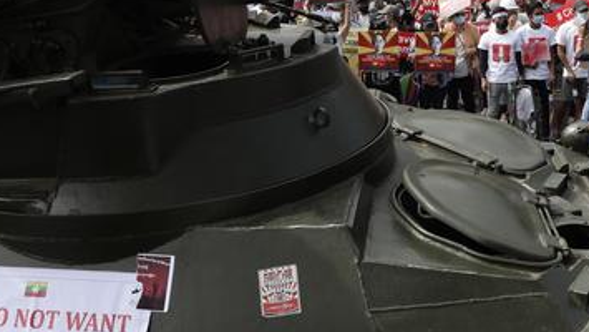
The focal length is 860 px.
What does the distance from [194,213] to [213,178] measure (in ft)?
0.58

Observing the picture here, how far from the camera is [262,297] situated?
3551 mm

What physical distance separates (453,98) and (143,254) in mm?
10807

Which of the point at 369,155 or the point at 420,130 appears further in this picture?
the point at 420,130

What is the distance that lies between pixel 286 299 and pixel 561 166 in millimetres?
2538

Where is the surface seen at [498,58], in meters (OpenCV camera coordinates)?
(3.06, -1.60, 12.69)

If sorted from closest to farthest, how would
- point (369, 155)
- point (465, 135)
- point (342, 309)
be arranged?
point (342, 309), point (369, 155), point (465, 135)

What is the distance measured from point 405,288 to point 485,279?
0.33 metres

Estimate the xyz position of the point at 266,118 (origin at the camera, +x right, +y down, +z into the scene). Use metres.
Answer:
(-0.13, -0.22, 3.98)

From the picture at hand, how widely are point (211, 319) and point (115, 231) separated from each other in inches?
21.9

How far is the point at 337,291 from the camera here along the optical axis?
11.5 feet

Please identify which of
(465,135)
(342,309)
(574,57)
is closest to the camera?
(342,309)

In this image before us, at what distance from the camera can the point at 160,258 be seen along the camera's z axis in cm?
366

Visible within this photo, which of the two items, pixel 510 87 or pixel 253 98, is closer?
pixel 253 98

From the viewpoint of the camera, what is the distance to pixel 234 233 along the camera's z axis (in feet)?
11.9

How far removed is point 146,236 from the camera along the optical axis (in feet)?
12.2

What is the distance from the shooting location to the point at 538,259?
143 inches

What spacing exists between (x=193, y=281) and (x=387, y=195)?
108cm

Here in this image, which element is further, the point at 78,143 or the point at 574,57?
the point at 574,57

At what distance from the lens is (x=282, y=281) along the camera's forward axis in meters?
3.55

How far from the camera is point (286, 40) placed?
486 centimetres

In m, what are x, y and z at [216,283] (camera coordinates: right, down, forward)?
(-0.31, 0.48, 3.60)

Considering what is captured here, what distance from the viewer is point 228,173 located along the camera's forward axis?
3.79 m
